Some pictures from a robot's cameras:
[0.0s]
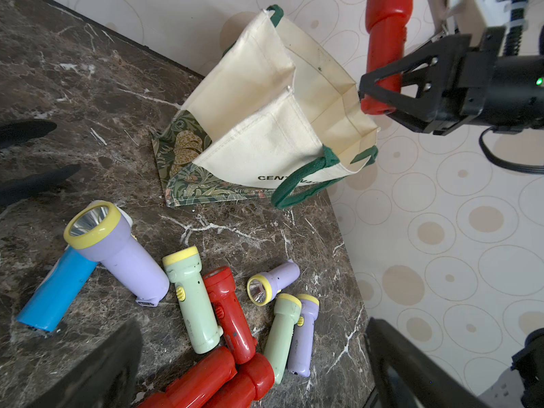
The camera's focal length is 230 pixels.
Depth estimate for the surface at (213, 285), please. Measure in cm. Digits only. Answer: 30
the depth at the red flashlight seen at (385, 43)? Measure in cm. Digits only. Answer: 25
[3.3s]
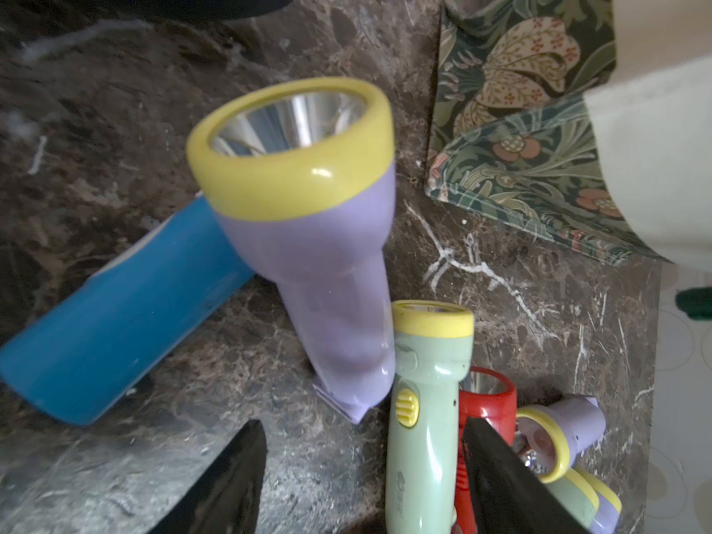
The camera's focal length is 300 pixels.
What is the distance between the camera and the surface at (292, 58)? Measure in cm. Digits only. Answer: 14
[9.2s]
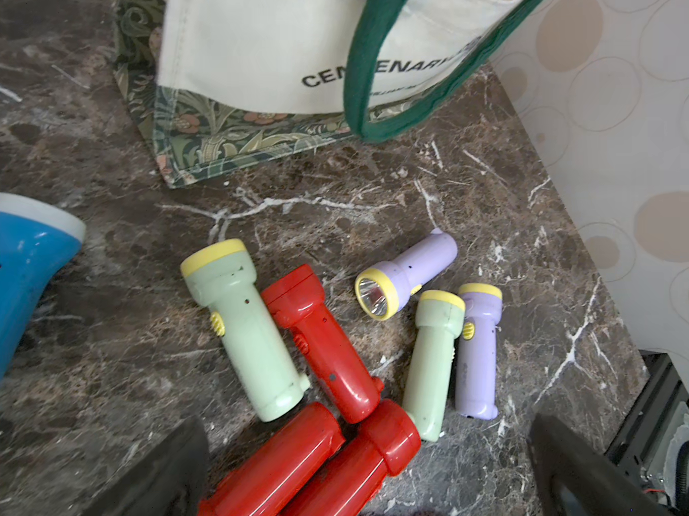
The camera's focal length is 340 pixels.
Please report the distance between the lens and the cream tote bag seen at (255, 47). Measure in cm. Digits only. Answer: 19
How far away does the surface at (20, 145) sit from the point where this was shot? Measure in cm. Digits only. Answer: 25
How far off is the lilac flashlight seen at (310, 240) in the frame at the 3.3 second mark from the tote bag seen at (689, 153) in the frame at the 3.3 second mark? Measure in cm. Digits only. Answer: 16
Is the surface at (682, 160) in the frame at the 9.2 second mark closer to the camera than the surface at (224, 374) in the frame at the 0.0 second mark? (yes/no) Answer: no
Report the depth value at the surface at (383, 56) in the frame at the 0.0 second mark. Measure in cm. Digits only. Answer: 25
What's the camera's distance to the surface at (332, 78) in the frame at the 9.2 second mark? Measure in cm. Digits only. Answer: 21
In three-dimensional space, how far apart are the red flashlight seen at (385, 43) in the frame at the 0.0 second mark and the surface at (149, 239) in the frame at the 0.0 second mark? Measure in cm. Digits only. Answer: 35
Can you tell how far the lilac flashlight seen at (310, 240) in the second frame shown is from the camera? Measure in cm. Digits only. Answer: 6
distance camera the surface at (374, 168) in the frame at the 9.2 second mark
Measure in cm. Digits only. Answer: 38
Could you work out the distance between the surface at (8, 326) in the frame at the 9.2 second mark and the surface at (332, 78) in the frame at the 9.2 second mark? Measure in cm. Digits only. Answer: 22
